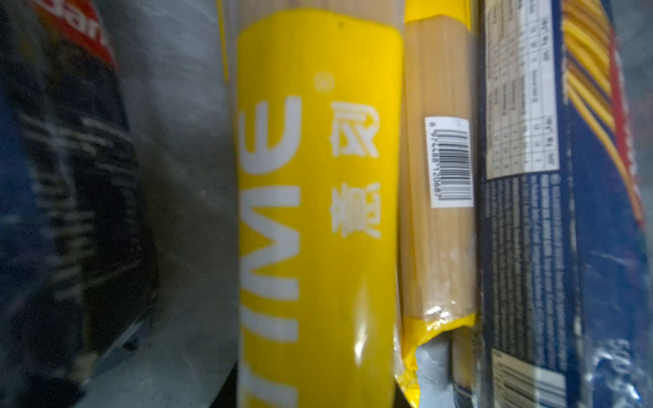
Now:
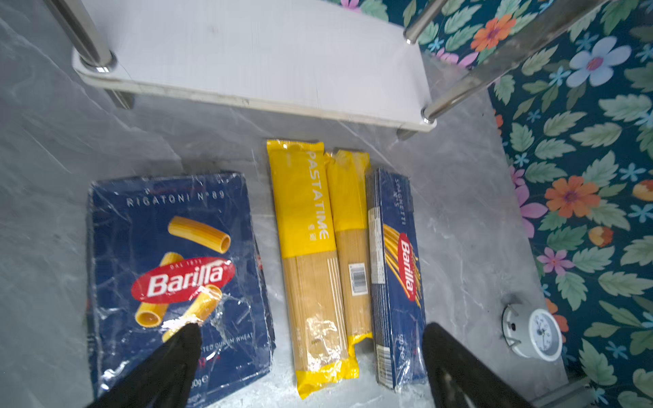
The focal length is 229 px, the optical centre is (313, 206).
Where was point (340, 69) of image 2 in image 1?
out of view
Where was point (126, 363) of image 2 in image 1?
out of view
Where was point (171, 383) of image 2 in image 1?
on the gripper
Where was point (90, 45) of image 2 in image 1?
out of view
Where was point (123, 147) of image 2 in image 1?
out of view
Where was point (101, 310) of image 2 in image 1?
out of view
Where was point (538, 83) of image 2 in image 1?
out of view
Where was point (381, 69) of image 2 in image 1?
out of view
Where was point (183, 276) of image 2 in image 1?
out of view
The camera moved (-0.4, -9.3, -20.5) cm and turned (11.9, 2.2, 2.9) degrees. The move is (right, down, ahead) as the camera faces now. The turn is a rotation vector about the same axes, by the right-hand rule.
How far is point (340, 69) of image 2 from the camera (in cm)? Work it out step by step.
In image 1: out of view, so can't triangulate
Depth by eye: about 35.7 cm
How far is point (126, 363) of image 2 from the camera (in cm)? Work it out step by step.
In image 1: out of view, so can't triangulate
Depth by eye: about 19.4 cm
